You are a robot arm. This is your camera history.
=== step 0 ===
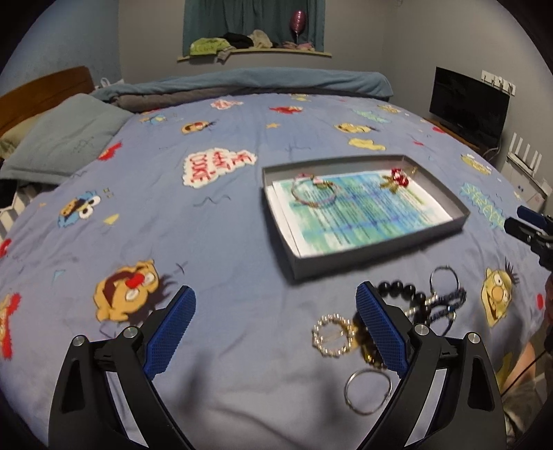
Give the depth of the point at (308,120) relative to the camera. about 0.611 m
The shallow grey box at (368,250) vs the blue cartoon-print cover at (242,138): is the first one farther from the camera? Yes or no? no
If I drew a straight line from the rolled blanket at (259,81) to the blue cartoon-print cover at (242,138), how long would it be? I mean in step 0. about 0.720 m
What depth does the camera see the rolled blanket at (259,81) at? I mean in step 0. about 0.943 m
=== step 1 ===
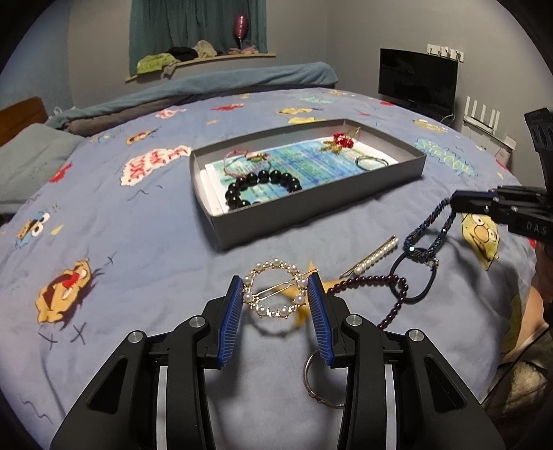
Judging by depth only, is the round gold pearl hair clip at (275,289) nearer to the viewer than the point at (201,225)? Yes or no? yes
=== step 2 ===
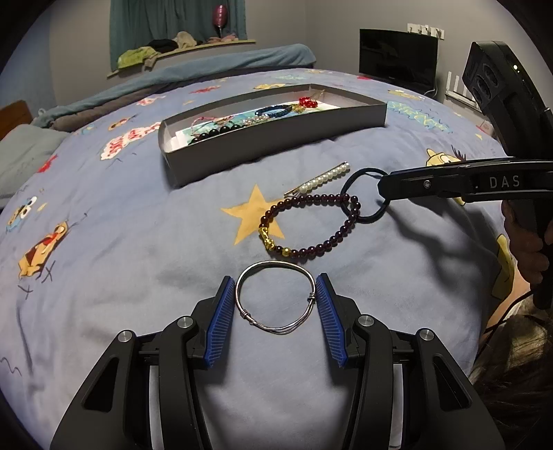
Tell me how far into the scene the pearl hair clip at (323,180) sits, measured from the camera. about 0.167 m
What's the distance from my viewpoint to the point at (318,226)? about 0.143 m
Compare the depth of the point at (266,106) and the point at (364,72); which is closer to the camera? the point at (266,106)
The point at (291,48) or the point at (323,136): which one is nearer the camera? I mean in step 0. the point at (323,136)
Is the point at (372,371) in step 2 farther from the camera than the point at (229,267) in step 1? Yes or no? no
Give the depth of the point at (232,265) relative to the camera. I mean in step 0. about 0.228 m
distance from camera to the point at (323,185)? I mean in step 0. about 0.334 m
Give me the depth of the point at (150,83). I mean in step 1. about 1.468 m
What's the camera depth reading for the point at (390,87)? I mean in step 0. about 0.981 m
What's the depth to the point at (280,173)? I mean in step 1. about 0.250 m
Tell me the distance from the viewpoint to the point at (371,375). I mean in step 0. about 0.144 m
